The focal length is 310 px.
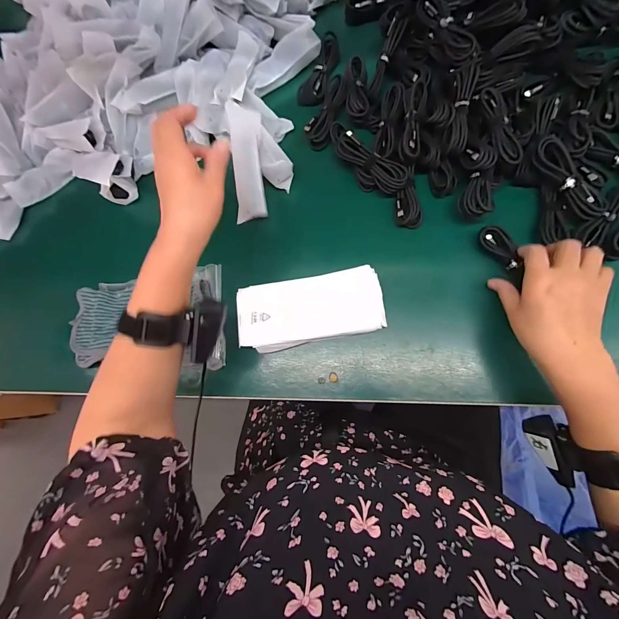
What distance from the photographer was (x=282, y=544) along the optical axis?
20.4 cm

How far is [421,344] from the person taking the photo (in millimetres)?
391

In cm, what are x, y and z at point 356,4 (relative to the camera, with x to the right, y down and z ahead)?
(7.5, -48.7, 48.7)

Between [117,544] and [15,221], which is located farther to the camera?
[15,221]

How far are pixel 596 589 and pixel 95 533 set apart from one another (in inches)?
12.58

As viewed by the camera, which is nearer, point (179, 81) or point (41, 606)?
point (41, 606)

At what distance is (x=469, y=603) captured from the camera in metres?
0.17

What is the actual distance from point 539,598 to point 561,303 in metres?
0.23

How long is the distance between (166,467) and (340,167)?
436 millimetres

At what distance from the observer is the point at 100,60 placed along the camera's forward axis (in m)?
0.47

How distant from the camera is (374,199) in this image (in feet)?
1.43

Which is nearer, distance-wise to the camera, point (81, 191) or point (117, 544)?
point (117, 544)

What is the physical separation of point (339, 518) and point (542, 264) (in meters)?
0.30

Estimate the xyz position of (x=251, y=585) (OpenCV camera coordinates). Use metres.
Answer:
(-0.035, 0.166, 0.183)

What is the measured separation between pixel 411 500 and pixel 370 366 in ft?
0.59

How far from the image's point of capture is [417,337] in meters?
0.39

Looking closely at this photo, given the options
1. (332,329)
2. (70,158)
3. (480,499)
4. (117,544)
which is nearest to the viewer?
(117,544)

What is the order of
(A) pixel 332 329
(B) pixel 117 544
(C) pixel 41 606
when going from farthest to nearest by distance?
1. (A) pixel 332 329
2. (B) pixel 117 544
3. (C) pixel 41 606

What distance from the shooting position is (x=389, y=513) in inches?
8.89

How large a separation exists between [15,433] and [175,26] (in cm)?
169.7

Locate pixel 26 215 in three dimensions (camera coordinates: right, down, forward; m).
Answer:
(-0.496, -0.165, 0.536)

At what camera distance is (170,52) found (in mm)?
492

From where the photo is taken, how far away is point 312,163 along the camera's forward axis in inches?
18.67
